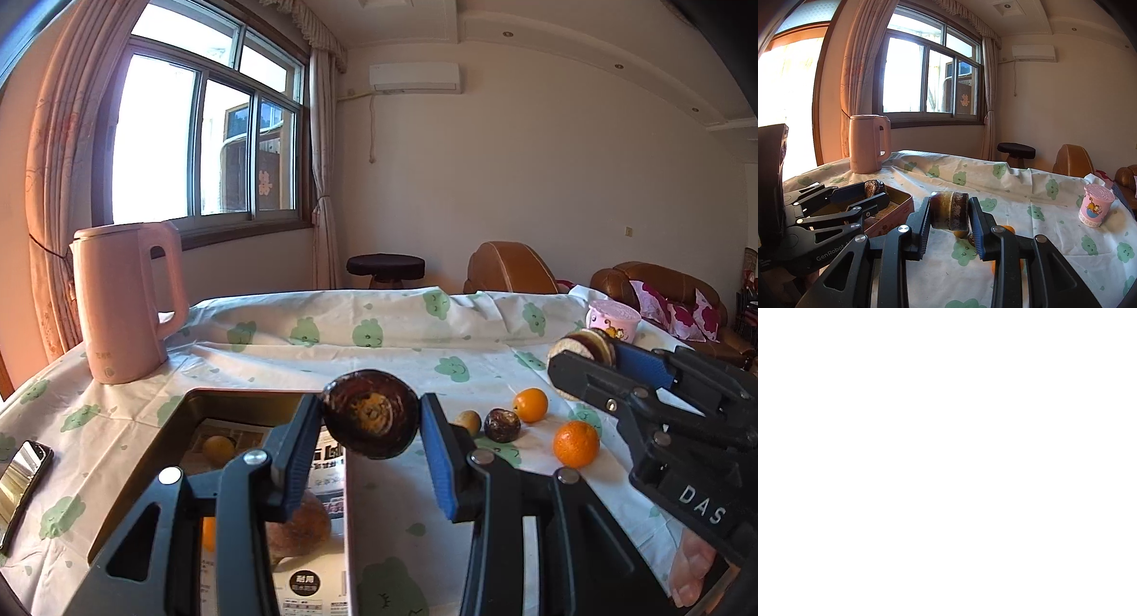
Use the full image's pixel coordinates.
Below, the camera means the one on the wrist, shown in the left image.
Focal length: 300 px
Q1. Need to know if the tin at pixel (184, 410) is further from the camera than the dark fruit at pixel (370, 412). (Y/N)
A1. Y

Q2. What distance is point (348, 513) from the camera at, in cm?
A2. 13.1

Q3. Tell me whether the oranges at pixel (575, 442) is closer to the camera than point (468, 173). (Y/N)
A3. Y

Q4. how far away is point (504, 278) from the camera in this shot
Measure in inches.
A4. 51.9

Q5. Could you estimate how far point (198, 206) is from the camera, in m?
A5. 1.222

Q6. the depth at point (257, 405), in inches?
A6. 9.3

